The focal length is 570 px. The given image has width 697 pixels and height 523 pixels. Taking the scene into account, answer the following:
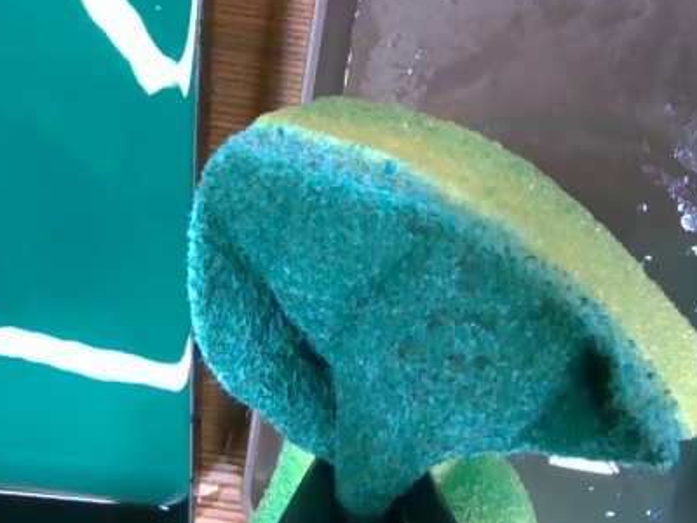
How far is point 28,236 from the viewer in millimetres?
221

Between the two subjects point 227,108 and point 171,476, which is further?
point 171,476

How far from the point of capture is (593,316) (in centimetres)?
6.3

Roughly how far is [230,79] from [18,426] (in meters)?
0.177

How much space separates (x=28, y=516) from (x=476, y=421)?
259mm

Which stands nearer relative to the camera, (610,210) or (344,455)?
(344,455)

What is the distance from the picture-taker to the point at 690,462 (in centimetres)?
24.7

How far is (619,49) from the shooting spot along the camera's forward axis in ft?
0.628

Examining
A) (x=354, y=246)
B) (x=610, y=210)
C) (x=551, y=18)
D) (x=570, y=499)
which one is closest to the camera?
(x=354, y=246)

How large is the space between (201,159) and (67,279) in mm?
75

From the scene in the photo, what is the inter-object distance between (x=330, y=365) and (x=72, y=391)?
20.7 cm

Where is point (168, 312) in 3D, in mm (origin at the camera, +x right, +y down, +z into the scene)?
(-72, 21, 229)

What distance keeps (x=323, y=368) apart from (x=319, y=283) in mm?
14

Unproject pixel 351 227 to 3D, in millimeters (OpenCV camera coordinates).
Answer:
(0, -4, 66)

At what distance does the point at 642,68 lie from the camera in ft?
0.633

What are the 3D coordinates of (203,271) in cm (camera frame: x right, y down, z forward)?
(-1.9, 0.1, 7.6)

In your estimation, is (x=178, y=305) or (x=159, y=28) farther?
(x=178, y=305)

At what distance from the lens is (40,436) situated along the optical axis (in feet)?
0.823

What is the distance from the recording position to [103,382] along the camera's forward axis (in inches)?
9.50

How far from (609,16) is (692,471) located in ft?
0.662

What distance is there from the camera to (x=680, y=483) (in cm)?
25.2

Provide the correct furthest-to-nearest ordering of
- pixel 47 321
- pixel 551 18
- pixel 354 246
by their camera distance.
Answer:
pixel 47 321
pixel 551 18
pixel 354 246

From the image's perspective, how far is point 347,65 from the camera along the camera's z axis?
0.645 feet
